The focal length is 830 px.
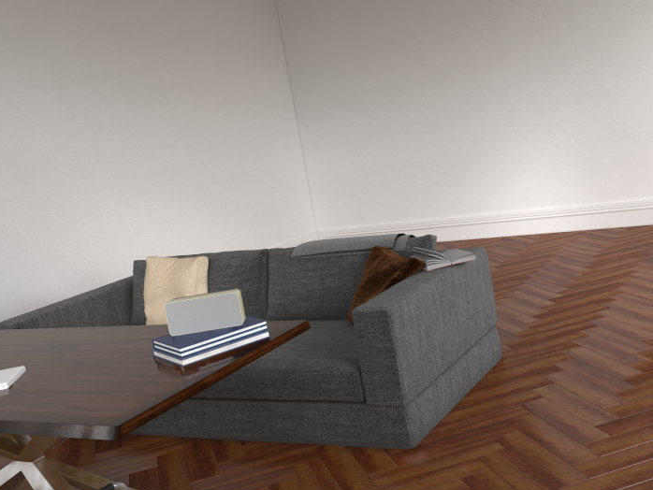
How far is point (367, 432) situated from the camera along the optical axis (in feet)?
12.4

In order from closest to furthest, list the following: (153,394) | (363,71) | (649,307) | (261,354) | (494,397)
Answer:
(153,394)
(261,354)
(494,397)
(649,307)
(363,71)

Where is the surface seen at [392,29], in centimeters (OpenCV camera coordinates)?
(69, -226, 861)

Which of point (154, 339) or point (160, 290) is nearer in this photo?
point (154, 339)

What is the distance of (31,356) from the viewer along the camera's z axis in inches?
135

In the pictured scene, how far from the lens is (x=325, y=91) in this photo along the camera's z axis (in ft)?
30.2

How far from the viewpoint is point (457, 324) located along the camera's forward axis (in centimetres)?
419

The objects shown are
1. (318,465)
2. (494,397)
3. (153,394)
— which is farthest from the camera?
(494,397)

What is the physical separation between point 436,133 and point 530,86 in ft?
3.68

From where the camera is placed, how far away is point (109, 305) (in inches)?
216

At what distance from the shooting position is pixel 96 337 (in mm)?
3576

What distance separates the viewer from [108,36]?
23.3 feet

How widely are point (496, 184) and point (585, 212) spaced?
3.11ft

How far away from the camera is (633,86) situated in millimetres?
7503

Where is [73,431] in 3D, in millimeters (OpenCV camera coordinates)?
(-726, 536, 2444)

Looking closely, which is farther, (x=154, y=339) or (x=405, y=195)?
(x=405, y=195)

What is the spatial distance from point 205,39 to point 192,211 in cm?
175

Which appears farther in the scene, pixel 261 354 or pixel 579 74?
pixel 579 74

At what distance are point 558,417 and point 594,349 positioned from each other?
94 cm

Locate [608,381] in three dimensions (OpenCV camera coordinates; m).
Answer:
(1.38, 0.67, 4.01)

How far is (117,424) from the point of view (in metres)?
2.37

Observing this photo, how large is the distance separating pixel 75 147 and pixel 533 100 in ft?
14.1

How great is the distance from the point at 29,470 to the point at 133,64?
15.5 ft
